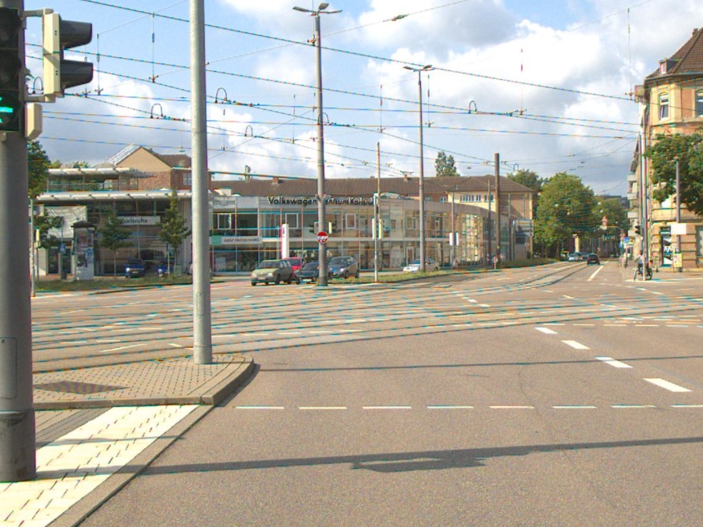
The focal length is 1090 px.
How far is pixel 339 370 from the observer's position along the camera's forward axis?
51.3 feet

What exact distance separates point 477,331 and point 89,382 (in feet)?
36.4

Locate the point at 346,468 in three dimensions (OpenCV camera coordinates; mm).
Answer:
(-35, 1469, 8230)

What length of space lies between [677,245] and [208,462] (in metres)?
72.3

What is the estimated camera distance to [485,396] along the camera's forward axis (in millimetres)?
12871

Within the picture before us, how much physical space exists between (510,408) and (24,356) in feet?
31.4

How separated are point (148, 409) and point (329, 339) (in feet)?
32.1

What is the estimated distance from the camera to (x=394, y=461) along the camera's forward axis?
8604mm

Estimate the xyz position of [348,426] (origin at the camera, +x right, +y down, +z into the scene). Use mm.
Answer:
(-30, 1478, 10403)

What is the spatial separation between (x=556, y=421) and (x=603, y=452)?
5.92ft

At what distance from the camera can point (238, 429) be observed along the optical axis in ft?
33.6

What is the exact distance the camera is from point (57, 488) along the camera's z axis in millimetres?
7445

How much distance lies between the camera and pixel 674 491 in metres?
7.49

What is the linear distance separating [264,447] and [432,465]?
59.2 inches

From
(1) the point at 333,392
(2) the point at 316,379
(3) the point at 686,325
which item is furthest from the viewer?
(3) the point at 686,325

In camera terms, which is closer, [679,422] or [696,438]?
[696,438]

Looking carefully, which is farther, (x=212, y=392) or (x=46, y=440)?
(x=212, y=392)

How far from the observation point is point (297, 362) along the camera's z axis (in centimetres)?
1660

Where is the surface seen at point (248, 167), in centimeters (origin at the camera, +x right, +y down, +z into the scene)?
(-547, -485, 5799)

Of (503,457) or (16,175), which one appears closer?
(503,457)

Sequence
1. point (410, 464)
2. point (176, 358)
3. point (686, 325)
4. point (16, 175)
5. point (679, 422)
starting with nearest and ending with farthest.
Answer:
point (410, 464) → point (679, 422) → point (176, 358) → point (686, 325) → point (16, 175)

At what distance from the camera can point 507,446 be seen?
9.33m

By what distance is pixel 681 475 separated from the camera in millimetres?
8113
